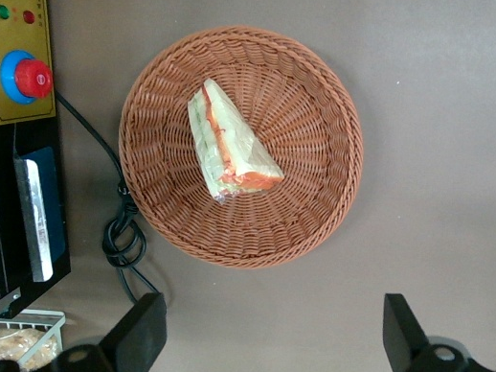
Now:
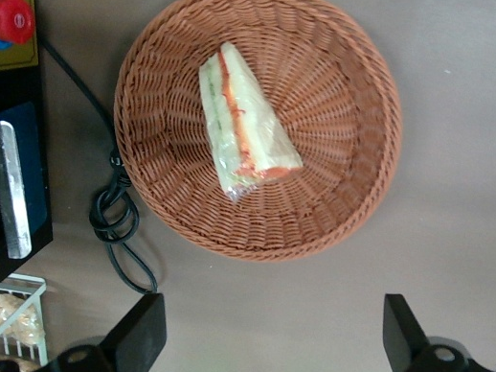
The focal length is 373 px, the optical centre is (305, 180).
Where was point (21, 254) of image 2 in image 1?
[44, 277]
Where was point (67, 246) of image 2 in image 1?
[83, 278]
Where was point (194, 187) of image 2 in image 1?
[193, 208]
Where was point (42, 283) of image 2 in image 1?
[62, 316]
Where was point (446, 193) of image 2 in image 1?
[417, 189]
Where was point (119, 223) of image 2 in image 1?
[128, 249]
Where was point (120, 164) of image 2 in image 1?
[126, 193]
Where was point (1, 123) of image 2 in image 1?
[27, 161]
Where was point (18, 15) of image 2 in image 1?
[40, 75]
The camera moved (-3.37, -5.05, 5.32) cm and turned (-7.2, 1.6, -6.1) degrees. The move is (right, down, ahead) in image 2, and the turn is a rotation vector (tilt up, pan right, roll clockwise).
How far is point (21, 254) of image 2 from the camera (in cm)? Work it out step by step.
Same point in image 1: (44, 277)
Lens distortion: small
Without the rotation = (44, 277) rotated by (7.2, -1.6, 6.1) degrees = (27, 201)
Parallax in y = 201 - 254 = -53 px
Pixels from centre = 201 - 180 = 21 px
Depth = (focal length · move down - pixels from centre · move ahead) / parallax = (373 · (-5.05) - 21 · 5.32) / (-53) = (-1883.65 - 111.72) / (-53) = -1995.37 / (-53) = 37.6 cm
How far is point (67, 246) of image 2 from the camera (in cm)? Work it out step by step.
Same point in image 1: (83, 278)
Lens distortion: small
Without the rotation = (83, 278) rotated by (7.2, -1.6, 6.1) degrees = (67, 206)
Parallax in y = 206 - 246 = -40 px
Pixels from centre = 206 - 180 = 26 px
Depth = (focal length · move down - pixels from centre · move ahead) / parallax = (373 · (-5.05) - 26 · 5.32) / (-40) = (-1883.65 - 138.32) / (-40) = -2021.97 / (-40) = 50.5 cm
